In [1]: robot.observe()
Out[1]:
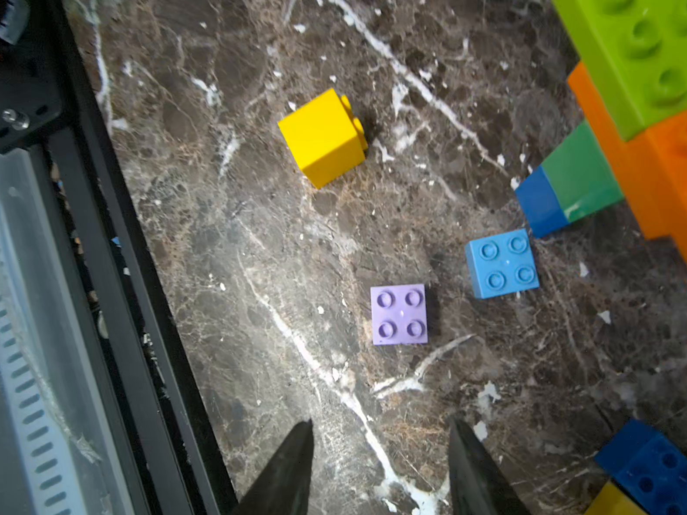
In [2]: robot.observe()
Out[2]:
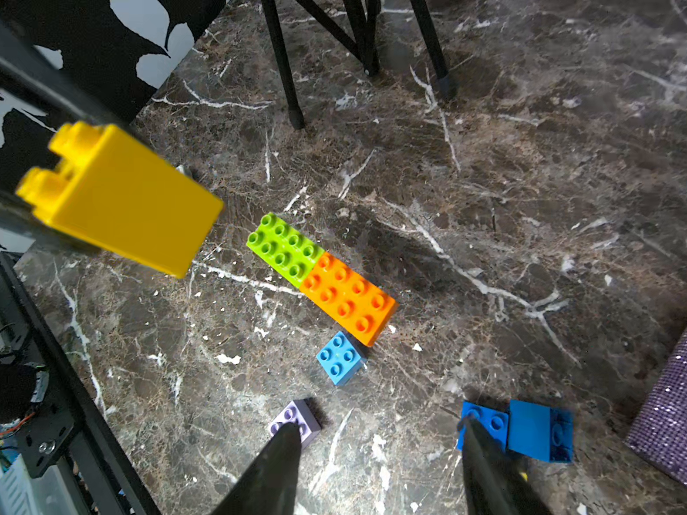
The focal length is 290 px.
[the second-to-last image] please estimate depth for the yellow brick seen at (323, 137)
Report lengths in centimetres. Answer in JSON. {"answer_cm": 17.1}
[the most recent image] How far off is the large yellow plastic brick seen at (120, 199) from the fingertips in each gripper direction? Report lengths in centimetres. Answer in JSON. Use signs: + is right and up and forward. {"right_cm": -8.0, "up_cm": 6.5, "forward_cm": 2.7}
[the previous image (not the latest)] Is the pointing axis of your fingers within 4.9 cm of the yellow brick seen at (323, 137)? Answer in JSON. {"answer": false}
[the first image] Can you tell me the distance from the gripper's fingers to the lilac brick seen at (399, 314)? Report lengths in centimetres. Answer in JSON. {"answer_cm": 8.0}
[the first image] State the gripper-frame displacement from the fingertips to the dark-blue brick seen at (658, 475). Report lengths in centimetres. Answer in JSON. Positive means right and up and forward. {"right_cm": 14.3, "up_cm": -6.6, "forward_cm": 2.7}
